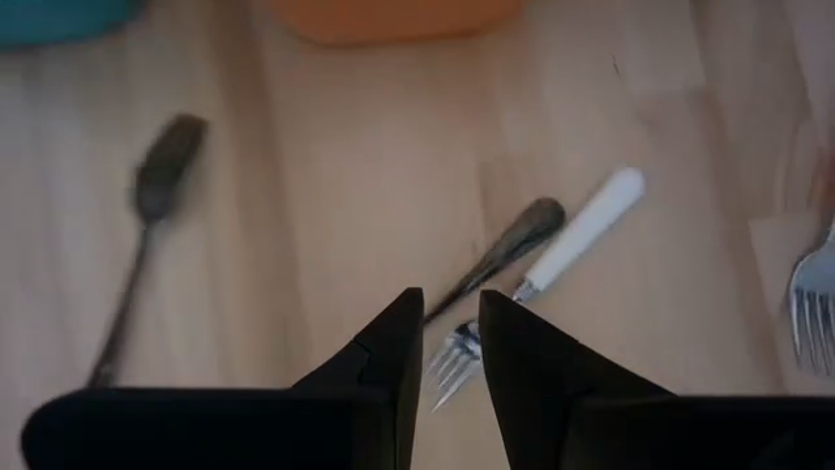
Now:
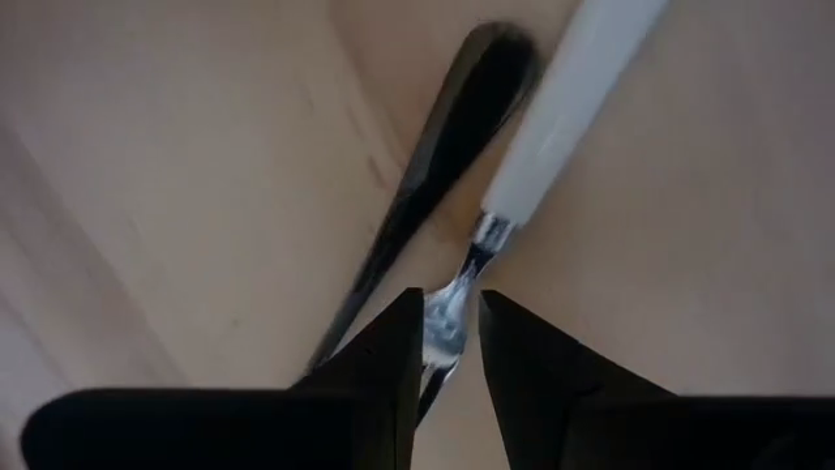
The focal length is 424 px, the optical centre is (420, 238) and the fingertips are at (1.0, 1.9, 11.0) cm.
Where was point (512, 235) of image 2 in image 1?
[533, 294]
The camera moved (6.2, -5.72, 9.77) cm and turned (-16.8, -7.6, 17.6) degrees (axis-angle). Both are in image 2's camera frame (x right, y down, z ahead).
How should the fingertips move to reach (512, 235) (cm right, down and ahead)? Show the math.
Match in image 1: (533, 294)
Lens distortion: small
Without the rotation = (533, 294) rotated by (16.8, 7.6, -17.6) degrees = (591, 122)
Disparity in y = 122 − 235 = -113 px
Pixels from centre = 122 − 238 = -116 px
Depth = (focal length × move down − pixels from centre × move ahead) ÷ disparity = (424 × (-5.72) − (-116) × 9.77) ÷ (-113) = (-2425.28 − (-1133.32)) ÷ (-113) = -1291.96 ÷ (-113) = 11.4 cm
Right of the camera = (x − centre x) × depth ÷ focal length = (512 − 420) × 11.4 ÷ 424 = 2.5 cm
Down from the camera = (y − centre y) × depth ÷ focal length = (235 − 238) × 11.4 ÷ 424 = -0.1 cm
From the fingertips = (right, down, depth) − fingertips = (2.5, -0.1, 11.4) − (1.0, 1.9, 11.0) = (1.5, -2.0, 0.4) cm
Between the fingers? maybe
